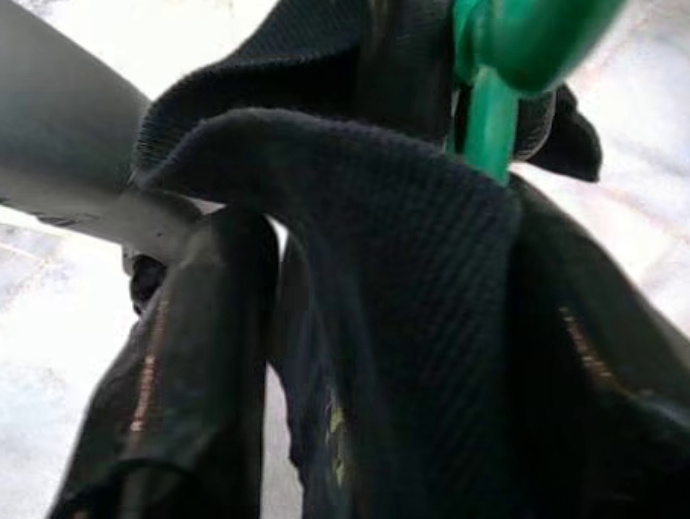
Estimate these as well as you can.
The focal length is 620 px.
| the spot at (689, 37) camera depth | 110.6 cm. |
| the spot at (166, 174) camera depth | 9.0 cm. |
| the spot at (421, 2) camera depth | 7.6 cm. |
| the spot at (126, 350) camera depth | 6.2 cm. |
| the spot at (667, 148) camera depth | 102.1 cm. |
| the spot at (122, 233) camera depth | 35.1 cm. |
